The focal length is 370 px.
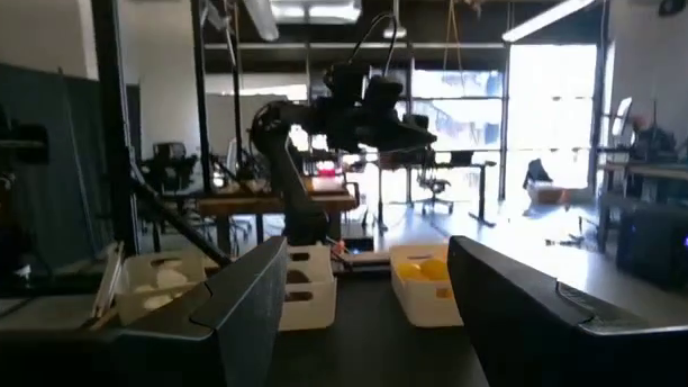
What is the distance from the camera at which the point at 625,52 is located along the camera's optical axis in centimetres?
419.1

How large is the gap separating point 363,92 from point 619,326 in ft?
1.891

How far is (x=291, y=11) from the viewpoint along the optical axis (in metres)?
4.223

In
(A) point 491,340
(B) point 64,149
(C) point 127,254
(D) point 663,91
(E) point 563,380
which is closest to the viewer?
(E) point 563,380

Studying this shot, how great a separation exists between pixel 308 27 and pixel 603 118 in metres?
3.745

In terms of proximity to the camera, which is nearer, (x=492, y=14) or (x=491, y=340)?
(x=491, y=340)

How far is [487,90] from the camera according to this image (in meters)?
4.896

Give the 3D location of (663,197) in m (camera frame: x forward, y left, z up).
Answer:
(3.289, -2.892, -0.035)

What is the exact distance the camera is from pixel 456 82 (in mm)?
4898

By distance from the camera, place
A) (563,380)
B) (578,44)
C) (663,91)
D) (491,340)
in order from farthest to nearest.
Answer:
(578,44)
(663,91)
(491,340)
(563,380)

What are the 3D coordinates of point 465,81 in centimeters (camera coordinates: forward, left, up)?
(489.1, -162.8, 149.5)

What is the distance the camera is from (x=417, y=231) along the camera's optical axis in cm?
437.5

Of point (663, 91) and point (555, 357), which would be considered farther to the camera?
point (663, 91)

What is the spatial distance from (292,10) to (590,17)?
12.070 ft

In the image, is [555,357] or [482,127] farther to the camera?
[482,127]

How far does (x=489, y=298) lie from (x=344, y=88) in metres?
0.554

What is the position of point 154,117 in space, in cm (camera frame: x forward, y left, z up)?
(367.7, 191.3, 76.8)

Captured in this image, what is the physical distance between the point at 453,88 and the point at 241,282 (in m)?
5.255

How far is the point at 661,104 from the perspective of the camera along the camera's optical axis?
3898 millimetres

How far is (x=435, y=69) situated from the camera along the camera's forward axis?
4880 millimetres

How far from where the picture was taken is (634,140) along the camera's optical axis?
4.035m

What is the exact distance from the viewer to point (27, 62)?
2956 millimetres
